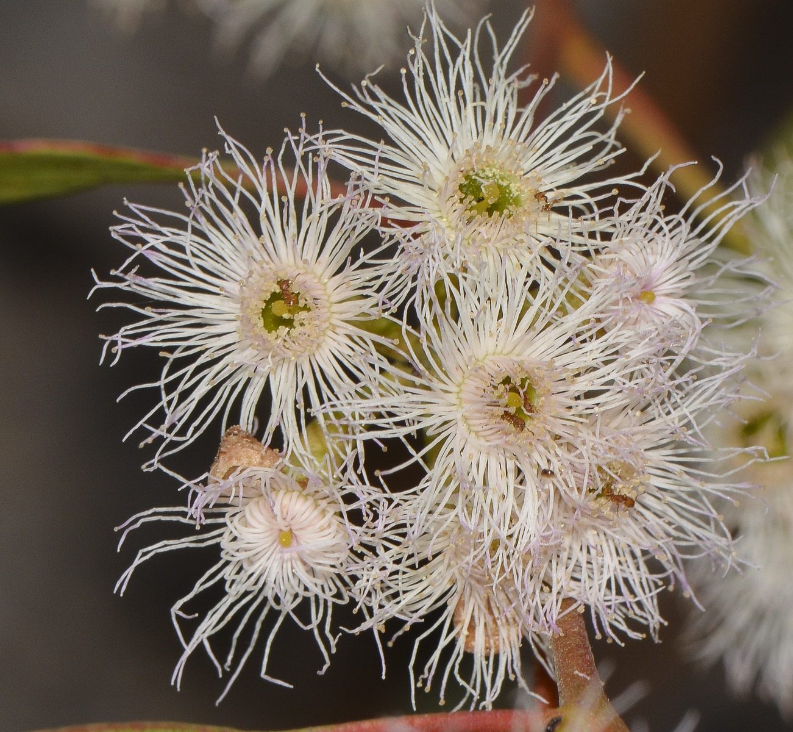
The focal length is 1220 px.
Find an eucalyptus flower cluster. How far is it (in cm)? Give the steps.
Position in the image: (439, 369)
Endpoints: (135, 426), (734, 321)
Apparent size = √((734 − 135)² + (426 − 321)²) = 608 px
Physical size ≈ 4.6 cm
Distance from the camera = focal length × physical size ÷ apparent size = 1220 × 4.6 ÷ 608 = 9.2 cm
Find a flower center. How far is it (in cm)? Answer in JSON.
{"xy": [504, 402], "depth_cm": 8.9}
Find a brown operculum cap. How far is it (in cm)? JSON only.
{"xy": [241, 453], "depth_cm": 8.7}
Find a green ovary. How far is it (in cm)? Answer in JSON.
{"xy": [490, 193], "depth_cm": 9.2}
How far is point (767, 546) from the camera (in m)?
0.120
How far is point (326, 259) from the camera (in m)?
0.092
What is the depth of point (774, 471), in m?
0.115
